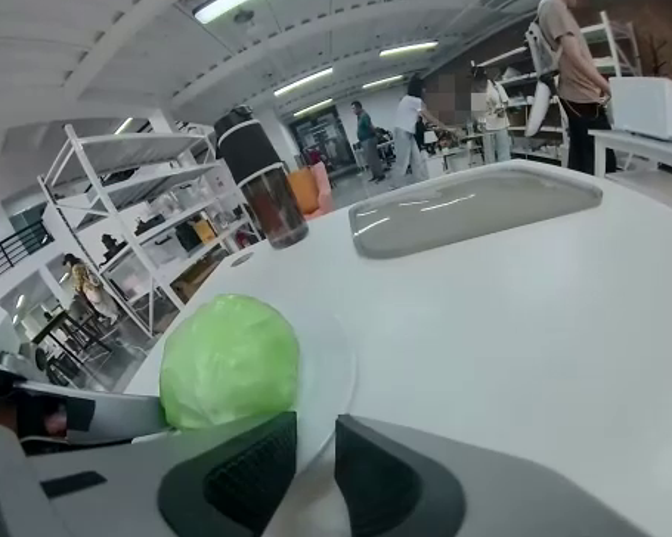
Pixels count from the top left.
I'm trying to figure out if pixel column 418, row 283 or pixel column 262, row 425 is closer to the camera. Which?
Pixel column 262, row 425.

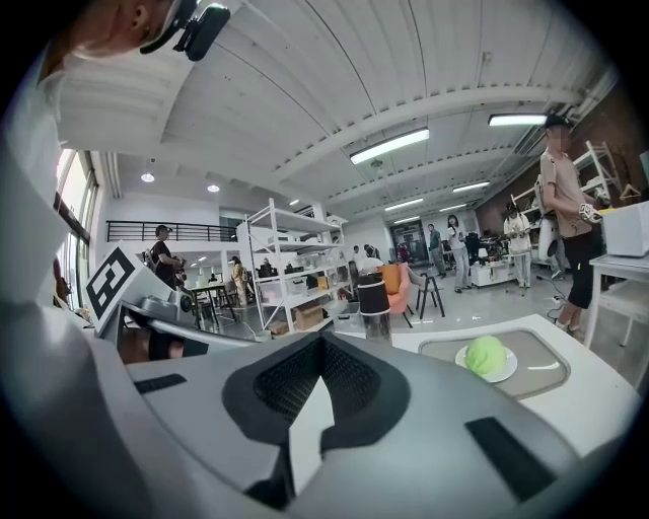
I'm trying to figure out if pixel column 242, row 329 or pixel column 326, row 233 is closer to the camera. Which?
Pixel column 242, row 329.

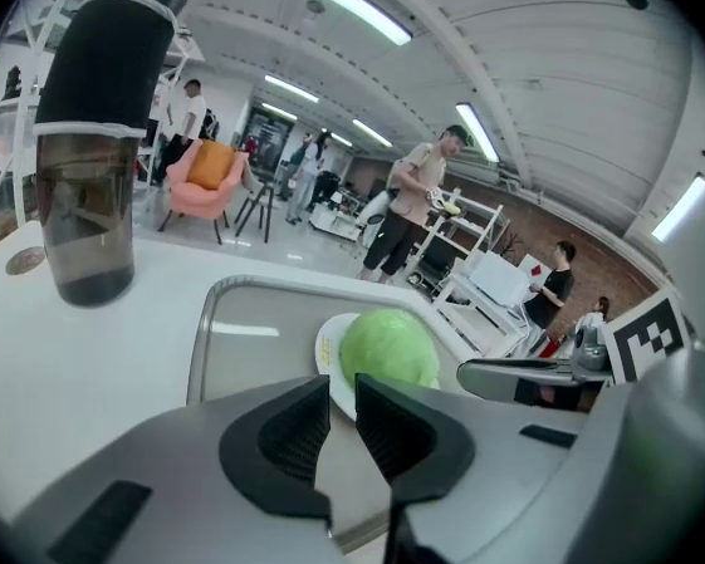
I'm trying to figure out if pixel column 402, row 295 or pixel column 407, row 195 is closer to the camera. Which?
Pixel column 402, row 295.

